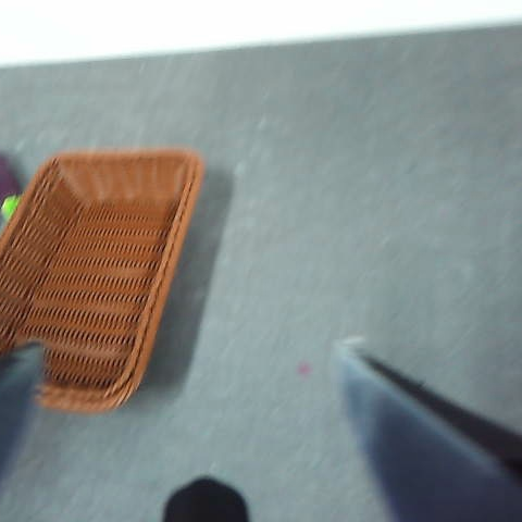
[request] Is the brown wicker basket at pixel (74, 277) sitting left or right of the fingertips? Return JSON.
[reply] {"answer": "left"}
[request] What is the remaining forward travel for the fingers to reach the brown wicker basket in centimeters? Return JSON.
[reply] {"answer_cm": 35.9}
